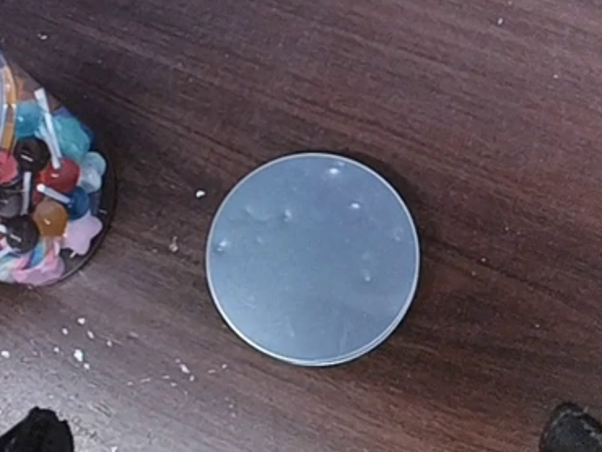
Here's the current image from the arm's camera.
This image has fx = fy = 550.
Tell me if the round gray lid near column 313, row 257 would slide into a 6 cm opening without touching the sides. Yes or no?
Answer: No.
